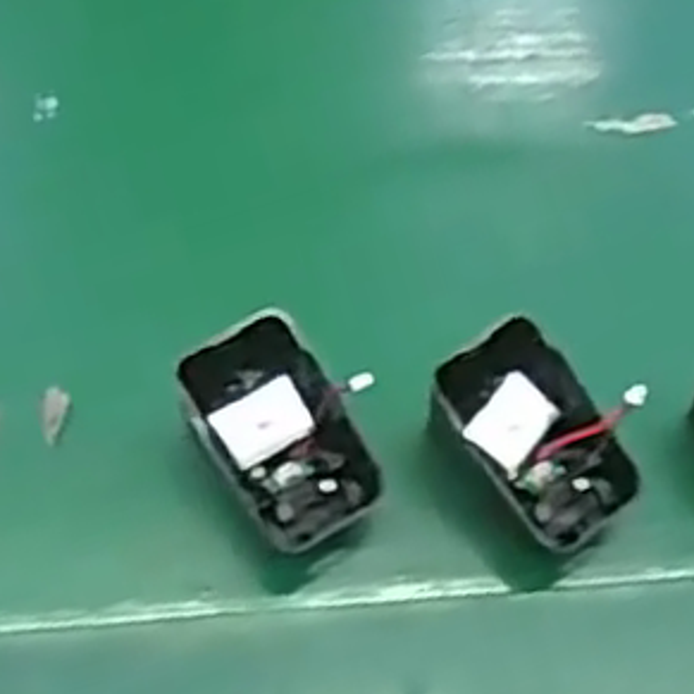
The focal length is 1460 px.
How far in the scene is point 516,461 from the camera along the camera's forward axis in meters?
0.459

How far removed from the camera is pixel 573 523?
0.460 meters

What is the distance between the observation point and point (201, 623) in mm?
430

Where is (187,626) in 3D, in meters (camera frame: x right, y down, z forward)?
(-0.047, 0.082, 0.430)

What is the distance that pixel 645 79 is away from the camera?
757 millimetres

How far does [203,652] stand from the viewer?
0.426 m

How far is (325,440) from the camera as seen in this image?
17.85 inches

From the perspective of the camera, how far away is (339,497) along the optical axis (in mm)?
457

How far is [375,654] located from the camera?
1.411 feet

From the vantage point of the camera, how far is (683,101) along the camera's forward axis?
2.498 feet

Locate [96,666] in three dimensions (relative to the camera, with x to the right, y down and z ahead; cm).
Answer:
(-7.2, 9.2, 42.1)

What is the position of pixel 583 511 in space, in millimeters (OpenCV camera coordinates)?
(74, 52, 462)
